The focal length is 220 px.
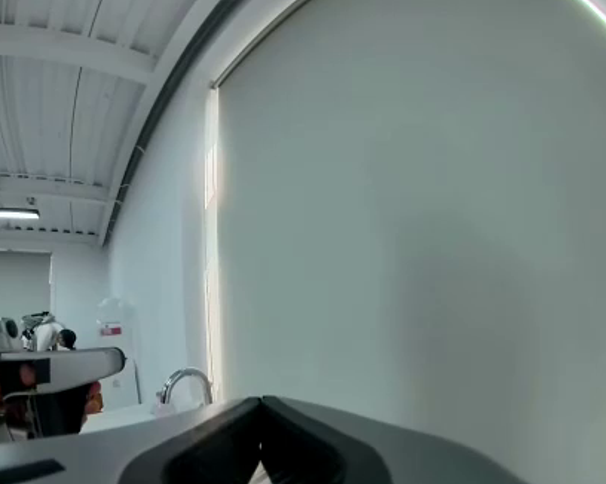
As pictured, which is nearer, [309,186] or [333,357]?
[333,357]

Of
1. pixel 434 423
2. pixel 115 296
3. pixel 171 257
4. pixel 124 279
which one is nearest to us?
pixel 434 423

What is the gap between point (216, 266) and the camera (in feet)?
3.029

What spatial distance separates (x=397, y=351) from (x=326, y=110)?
0.729 metres

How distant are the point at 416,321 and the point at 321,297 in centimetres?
25.0

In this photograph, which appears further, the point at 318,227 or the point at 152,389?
the point at 152,389

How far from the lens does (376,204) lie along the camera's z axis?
1.866 ft

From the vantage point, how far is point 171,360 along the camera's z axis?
85.5 centimetres

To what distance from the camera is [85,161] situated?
1760mm

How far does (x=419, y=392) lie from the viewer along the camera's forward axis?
0.411 meters

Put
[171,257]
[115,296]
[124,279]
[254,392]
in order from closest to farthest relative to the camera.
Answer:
[254,392]
[171,257]
[124,279]
[115,296]

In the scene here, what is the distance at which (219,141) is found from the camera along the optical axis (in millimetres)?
1125

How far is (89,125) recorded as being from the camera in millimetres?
1445

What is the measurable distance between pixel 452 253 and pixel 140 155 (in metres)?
2.506

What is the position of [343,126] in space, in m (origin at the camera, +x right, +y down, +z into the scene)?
(0.128, -0.345, 0.666)

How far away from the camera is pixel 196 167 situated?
40.38 inches

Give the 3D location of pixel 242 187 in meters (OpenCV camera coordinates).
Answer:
(-0.244, -0.231, 0.918)

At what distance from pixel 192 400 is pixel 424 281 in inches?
35.61

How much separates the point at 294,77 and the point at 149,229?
1.240 m

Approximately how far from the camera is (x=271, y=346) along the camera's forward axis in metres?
0.680

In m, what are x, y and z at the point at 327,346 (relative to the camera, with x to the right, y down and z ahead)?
(0.073, 0.279, 0.568)

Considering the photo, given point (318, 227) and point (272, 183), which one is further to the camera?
point (272, 183)

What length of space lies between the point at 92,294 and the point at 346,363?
4.483 meters
